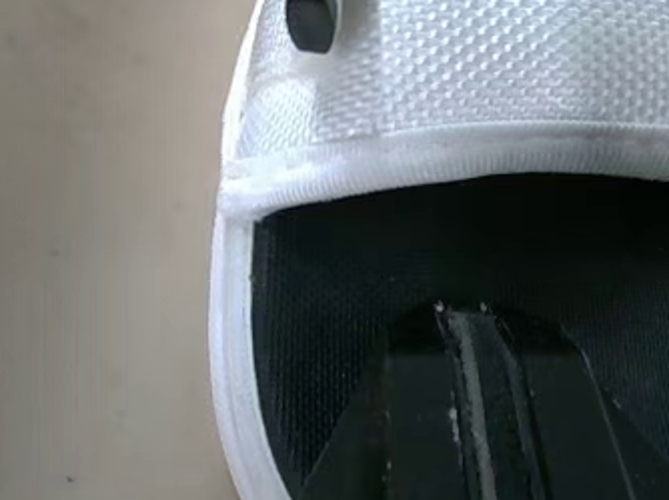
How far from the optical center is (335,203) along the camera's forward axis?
0.103 metres

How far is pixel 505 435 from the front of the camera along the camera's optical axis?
2.51 inches

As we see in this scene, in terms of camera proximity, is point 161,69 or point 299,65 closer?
point 299,65

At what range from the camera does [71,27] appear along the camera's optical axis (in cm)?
12.1

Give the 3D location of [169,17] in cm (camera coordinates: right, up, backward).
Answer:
(-2.6, 3.7, -12.5)

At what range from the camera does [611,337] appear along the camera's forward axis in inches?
4.11

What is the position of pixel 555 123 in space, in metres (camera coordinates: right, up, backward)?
(0.025, 0.015, -0.087)

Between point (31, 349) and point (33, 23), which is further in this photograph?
point (33, 23)

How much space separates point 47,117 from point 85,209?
1.6 centimetres

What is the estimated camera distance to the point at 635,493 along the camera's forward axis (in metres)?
0.059

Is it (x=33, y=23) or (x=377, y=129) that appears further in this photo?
(x=33, y=23)

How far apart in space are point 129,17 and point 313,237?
0.051 m

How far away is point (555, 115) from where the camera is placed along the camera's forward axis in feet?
0.286

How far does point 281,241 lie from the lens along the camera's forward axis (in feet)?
0.332

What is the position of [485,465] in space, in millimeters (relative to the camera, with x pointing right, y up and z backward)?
(12, -17, -61)

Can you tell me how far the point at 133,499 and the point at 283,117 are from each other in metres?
0.050

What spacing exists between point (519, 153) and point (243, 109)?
4.0 cm

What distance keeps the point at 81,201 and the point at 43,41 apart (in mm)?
28

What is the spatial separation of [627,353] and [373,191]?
0.042 metres

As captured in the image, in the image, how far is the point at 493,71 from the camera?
0.291ft

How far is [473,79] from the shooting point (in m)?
0.088
